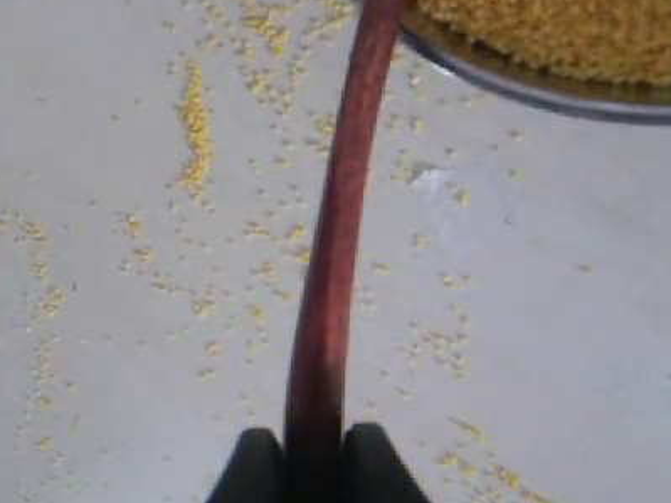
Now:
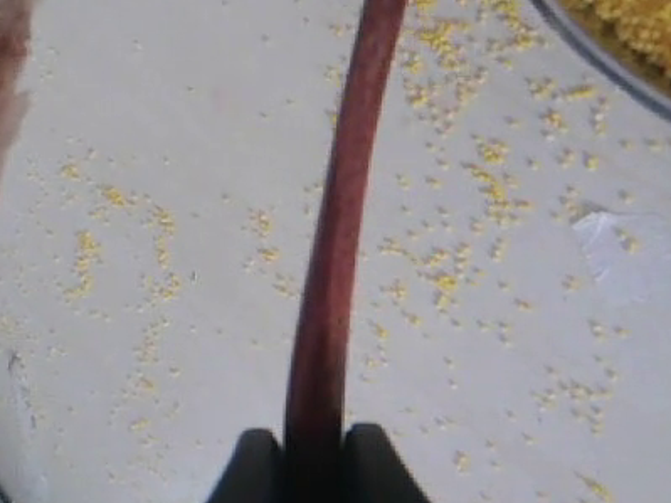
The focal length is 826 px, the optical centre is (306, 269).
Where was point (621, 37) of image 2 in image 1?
[422, 10]
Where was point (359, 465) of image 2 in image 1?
on the gripper
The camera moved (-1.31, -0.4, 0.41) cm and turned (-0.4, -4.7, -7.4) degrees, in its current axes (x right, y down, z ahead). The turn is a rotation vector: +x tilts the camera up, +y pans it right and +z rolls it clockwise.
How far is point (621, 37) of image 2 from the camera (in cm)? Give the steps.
In image 1: (422, 10)
Lens distortion: small
Corrected for the turn = (422, 10) rotated by (0.4, 4.7, 7.4) degrees = (526, 21)
Shift in x = 526 - 621 = -95 px
Pixels from centre = 526 - 306 = 220 px
Depth = (focal length * move right - pixels from centre * move ahead) / shift = (826 * (-1.31) - 220 * 0.41) / (-95) = (-1082.06 - 90.2) / (-95) = -1172.26 / (-95) = 12.3 cm
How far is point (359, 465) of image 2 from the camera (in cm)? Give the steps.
In image 1: it moves with the camera, so can't triangulate
Depth ~ 10.3 cm
